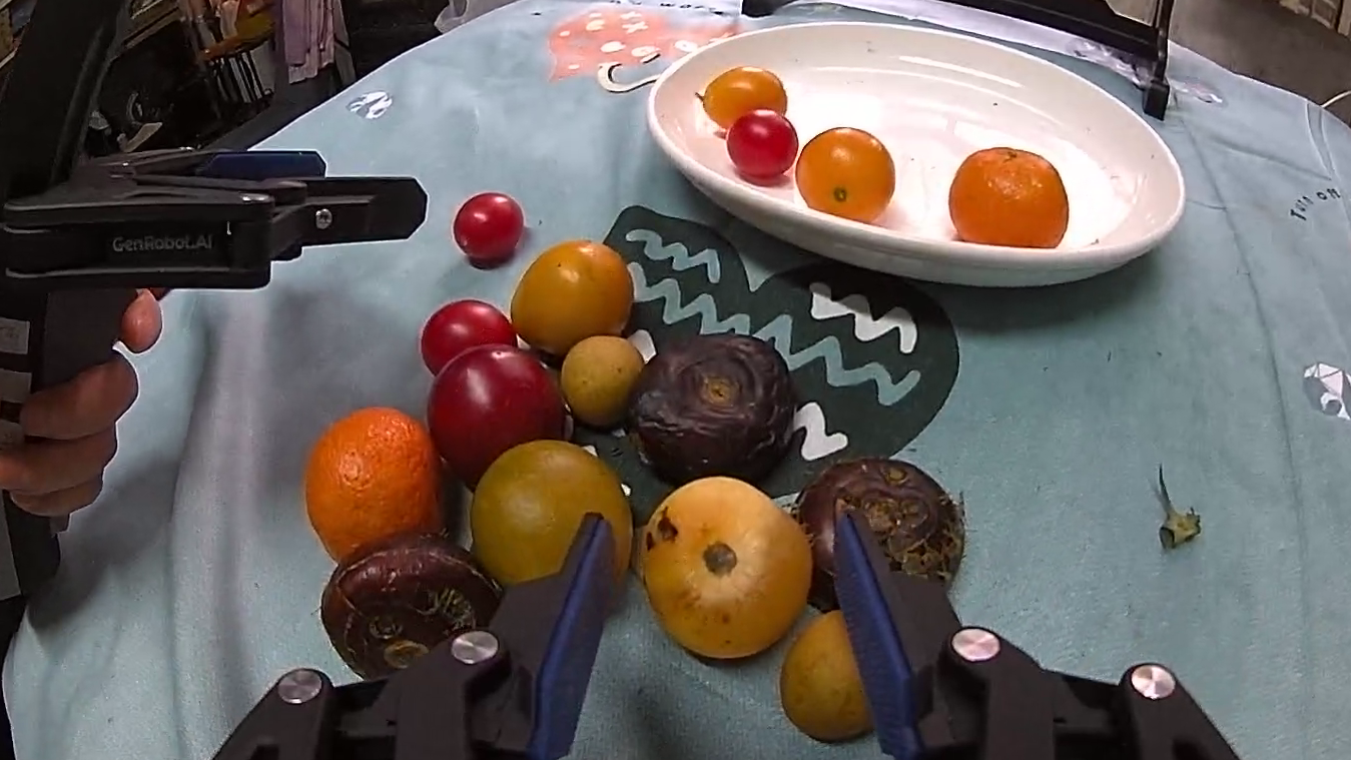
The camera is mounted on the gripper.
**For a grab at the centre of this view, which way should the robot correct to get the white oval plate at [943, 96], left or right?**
right

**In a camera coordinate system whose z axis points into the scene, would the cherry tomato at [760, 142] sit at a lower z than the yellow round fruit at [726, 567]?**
no

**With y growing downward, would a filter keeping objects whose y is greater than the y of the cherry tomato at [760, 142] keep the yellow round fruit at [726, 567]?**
yes

